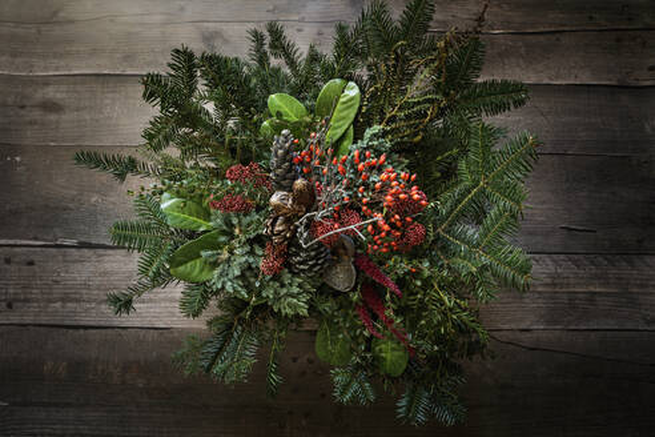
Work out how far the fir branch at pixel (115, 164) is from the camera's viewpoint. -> about 0.764 m
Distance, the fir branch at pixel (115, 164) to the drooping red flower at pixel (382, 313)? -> about 0.405 m
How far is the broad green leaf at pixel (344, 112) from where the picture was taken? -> about 0.746 m
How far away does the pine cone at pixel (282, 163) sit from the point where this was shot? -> about 0.651 m
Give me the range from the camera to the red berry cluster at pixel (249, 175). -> about 0.699 m
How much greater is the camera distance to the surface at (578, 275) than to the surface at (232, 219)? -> about 0.321 m
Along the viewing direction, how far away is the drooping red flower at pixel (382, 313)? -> about 0.733 m
